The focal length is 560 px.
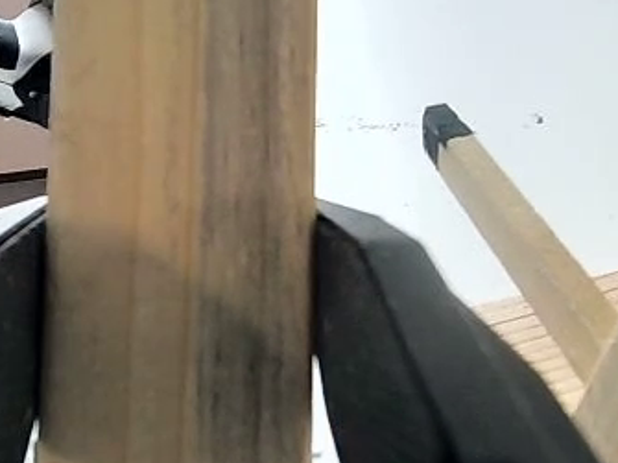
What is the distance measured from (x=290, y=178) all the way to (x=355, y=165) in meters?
0.419

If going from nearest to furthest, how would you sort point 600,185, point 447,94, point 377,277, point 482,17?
point 377,277 < point 600,185 < point 447,94 < point 482,17

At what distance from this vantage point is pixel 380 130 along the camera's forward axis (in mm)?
539

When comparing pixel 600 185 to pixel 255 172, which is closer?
pixel 255 172

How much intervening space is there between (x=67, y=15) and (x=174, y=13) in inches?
0.71

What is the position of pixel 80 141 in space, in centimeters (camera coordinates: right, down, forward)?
(-3.6, -1.4, 8.4)

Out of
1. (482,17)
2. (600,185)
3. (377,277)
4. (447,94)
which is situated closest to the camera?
(377,277)

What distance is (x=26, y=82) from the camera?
1.220ft

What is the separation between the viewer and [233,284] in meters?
0.086

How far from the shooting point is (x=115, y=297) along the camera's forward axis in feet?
0.274

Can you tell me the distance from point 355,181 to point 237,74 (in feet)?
1.312

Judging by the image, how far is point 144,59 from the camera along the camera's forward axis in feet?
0.278

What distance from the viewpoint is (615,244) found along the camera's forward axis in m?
0.405

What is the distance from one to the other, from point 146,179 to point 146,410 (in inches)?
1.38

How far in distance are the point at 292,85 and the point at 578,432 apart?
5.7cm

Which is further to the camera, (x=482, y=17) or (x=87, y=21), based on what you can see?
(x=482, y=17)

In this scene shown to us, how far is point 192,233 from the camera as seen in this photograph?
0.085m

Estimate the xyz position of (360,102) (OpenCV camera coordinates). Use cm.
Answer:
(5.1, -13.2, 58.3)

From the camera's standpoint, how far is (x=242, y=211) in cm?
8.6

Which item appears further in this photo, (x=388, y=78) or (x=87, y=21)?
(x=388, y=78)

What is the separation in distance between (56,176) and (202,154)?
0.024 meters

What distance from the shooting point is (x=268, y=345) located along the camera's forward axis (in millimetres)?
87

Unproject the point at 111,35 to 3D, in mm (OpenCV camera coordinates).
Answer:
(-32, -32, 84)
